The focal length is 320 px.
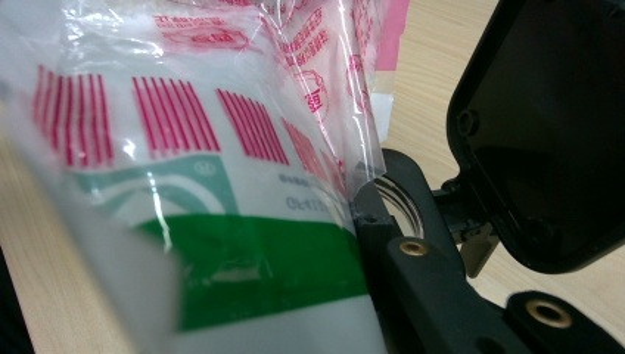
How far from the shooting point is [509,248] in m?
0.100

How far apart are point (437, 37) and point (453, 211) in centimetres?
31.8

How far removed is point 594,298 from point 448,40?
29.4 centimetres

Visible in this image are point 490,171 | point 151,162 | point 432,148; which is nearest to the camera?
point 151,162

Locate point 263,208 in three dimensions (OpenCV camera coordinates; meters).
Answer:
(-0.009, 0.006, 0.062)

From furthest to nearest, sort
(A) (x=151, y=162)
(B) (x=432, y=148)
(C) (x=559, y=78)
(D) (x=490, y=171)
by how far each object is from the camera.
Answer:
(B) (x=432, y=148) → (D) (x=490, y=171) → (C) (x=559, y=78) → (A) (x=151, y=162)

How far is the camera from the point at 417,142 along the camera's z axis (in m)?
0.261

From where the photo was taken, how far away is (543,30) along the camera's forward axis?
3.47 inches

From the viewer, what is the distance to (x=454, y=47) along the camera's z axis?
35.4 centimetres

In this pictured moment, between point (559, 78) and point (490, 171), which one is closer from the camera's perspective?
point (559, 78)

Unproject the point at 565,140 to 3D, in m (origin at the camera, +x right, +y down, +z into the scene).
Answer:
(0.067, -0.009, 0.084)

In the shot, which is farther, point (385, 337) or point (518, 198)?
point (518, 198)

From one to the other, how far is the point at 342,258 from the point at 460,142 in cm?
8.4

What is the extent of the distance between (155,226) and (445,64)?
0.348 m

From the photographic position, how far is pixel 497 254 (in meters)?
0.194

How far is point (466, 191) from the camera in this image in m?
0.123

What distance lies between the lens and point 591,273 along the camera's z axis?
0.603 ft

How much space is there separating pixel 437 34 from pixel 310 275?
1.291 feet

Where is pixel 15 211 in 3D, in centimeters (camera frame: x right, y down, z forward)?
(-22.2, 2.6, 23.9)

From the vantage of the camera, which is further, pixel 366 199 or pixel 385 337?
pixel 366 199

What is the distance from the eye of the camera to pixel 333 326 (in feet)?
0.199

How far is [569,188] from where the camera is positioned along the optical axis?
3.27 inches
